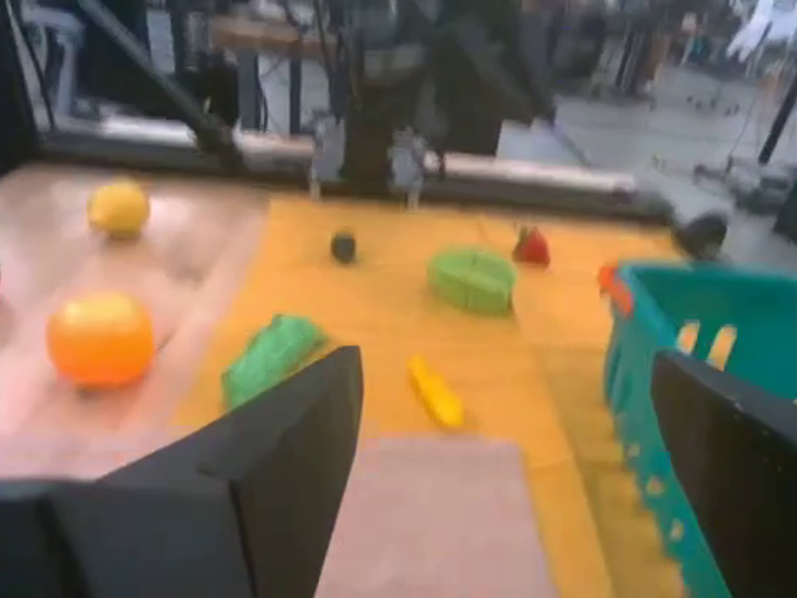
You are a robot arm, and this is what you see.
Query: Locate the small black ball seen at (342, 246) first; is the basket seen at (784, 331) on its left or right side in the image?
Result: right
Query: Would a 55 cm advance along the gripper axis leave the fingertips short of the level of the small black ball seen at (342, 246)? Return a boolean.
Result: False
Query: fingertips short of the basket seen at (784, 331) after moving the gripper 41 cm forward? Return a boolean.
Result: False
